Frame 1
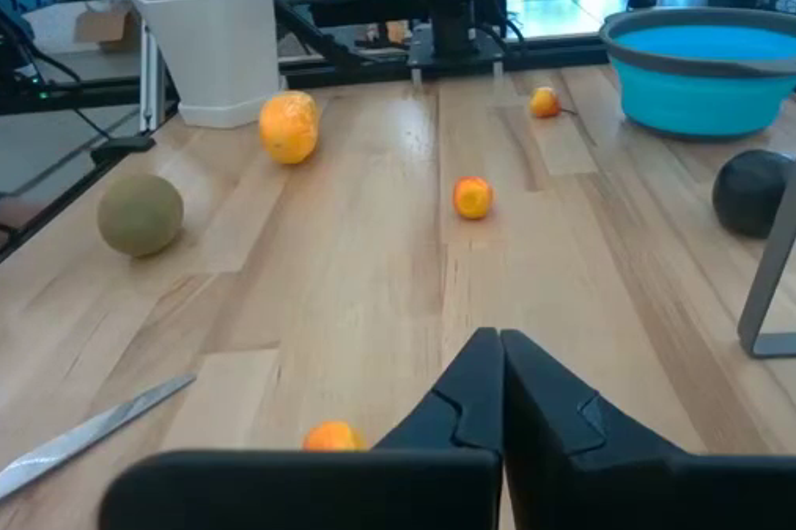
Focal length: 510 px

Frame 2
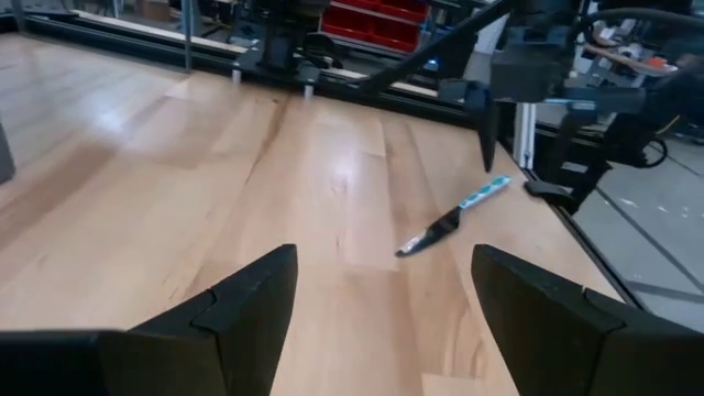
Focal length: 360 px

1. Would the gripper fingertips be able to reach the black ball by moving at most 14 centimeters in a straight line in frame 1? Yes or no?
no
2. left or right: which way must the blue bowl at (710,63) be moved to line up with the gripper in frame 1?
left
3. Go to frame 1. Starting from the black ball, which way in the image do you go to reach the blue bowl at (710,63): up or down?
up
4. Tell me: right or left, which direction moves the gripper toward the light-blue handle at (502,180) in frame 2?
right
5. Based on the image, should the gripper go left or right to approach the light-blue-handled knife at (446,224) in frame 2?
right
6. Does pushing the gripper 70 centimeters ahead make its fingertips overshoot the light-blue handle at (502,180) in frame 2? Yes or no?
yes
